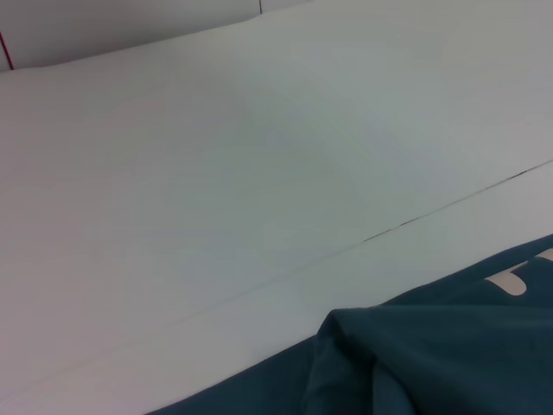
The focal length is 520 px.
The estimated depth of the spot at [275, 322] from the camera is 309 millimeters.
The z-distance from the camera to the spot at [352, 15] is 836 millimeters.
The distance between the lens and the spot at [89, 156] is 511 millimeters.
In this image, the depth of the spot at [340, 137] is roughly 498 millimeters.
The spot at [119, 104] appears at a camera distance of 618 millimeters.
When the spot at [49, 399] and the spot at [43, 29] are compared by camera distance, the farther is the spot at [43, 29].
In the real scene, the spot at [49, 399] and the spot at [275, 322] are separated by 127 millimeters, point to point.
